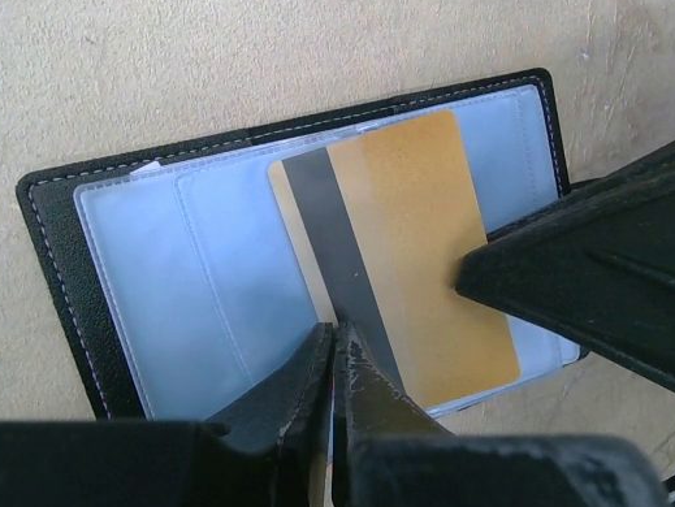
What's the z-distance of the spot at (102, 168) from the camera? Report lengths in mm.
Approximately 131 millimetres
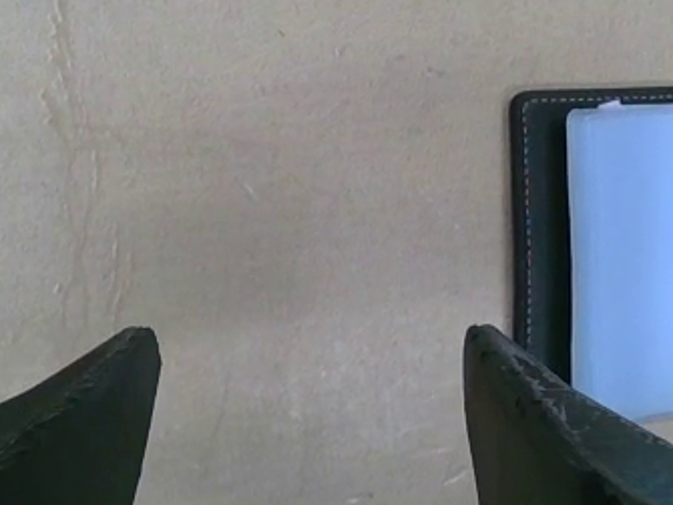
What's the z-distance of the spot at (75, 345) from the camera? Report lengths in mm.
Approximately 206 millimetres
